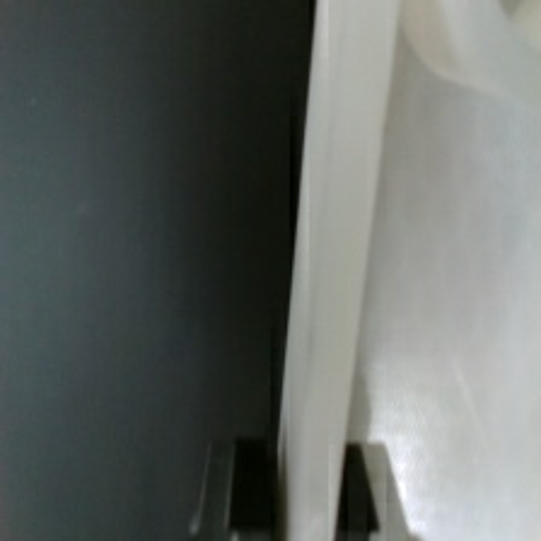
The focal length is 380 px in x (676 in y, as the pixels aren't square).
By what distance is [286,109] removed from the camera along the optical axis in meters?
0.097

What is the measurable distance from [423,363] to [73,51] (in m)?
0.110

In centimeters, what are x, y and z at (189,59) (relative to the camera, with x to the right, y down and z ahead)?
(-2.1, -2.9, 9.5)

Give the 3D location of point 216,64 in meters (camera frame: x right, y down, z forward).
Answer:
(-0.014, -0.028, 0.095)

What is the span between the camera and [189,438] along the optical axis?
0.116m

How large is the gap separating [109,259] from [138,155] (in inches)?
0.79

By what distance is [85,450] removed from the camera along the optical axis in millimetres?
120

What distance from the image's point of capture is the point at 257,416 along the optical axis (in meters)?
0.113

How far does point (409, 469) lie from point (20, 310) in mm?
122

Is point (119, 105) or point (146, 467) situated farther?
point (146, 467)

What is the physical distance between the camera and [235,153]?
0.100 m

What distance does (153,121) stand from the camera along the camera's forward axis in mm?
98

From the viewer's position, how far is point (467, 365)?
0.380 ft

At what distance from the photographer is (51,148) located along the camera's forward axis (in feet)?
0.339

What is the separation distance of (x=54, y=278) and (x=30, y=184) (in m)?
0.016

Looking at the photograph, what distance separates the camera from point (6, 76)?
101 millimetres

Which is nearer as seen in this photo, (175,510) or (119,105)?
(119,105)

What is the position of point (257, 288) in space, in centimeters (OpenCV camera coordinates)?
(-0.5, 0.4, 10.6)

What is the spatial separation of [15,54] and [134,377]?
58mm
